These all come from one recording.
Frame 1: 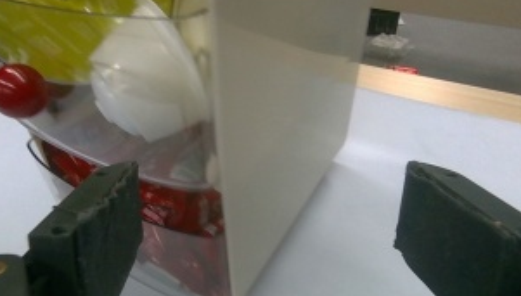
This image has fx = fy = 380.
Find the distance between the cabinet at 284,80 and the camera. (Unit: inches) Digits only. 5.6
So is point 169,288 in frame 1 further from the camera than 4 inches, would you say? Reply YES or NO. YES
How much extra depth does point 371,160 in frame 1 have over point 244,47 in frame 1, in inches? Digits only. 7.5
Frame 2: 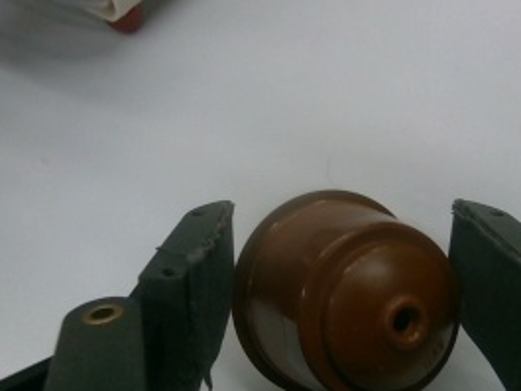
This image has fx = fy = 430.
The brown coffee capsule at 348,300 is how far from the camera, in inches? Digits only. 2.8
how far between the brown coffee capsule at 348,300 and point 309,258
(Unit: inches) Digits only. 0.4
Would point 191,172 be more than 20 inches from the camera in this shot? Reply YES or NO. NO
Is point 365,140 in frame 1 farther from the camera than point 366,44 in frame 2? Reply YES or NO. YES
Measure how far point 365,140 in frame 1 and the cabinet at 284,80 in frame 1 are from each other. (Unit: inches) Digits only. 7.6
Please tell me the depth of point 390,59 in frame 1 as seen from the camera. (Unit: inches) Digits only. 79.1
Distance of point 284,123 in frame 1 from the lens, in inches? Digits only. 6.2
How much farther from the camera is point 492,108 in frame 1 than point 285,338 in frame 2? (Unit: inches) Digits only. 12.7
